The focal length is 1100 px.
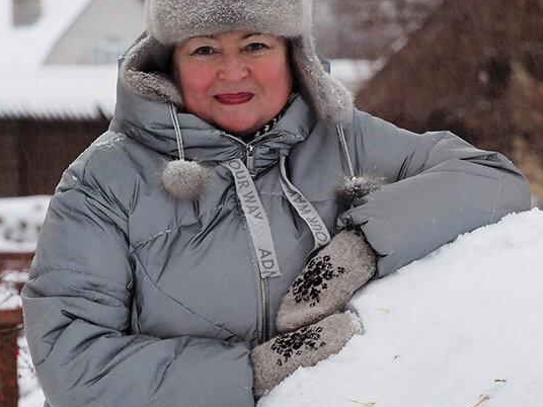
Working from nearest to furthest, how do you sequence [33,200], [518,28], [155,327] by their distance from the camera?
1. [155,327]
2. [518,28]
3. [33,200]

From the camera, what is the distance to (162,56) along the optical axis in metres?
2.33

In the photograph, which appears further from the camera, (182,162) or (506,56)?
(506,56)

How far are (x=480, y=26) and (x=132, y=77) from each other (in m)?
8.11

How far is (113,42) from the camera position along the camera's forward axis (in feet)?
102

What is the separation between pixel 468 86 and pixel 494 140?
695 mm

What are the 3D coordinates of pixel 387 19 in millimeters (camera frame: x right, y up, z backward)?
(1269, 2017, -12087)

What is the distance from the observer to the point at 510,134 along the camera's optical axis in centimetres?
993

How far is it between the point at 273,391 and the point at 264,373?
34 mm

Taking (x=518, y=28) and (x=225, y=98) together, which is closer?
(x=225, y=98)

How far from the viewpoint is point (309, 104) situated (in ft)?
7.48

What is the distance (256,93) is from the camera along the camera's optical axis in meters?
2.22

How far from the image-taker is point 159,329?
208 cm

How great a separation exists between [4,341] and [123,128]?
135 cm

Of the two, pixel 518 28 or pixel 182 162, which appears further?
pixel 518 28

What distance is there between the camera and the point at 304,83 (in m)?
2.30

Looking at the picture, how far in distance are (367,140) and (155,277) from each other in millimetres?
560

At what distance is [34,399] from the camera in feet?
19.8

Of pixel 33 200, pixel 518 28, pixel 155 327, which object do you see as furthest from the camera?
pixel 33 200

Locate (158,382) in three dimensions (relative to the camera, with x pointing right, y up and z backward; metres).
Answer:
(-0.20, -0.31, -1.94)

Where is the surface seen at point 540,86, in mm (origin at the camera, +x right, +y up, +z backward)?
(2090, 917, -8728)

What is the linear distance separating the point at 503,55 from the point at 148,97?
822 centimetres

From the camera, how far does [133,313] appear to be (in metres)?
2.11
